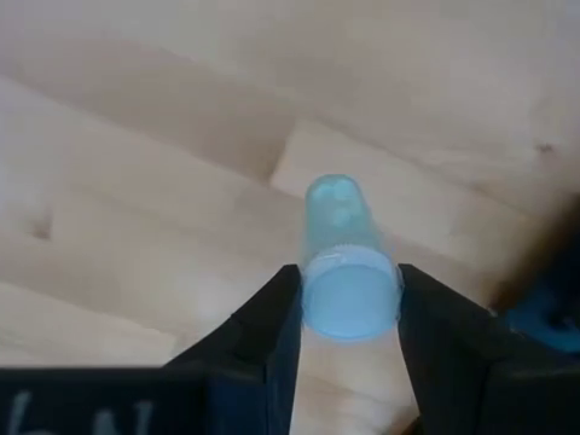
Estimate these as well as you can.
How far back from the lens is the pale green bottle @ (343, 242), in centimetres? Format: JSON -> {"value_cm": 10.0}
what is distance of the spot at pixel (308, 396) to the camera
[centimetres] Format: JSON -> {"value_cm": 31.8}
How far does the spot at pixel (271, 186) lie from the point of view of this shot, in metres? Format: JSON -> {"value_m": 0.229}
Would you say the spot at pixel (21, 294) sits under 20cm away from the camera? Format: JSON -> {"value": false}
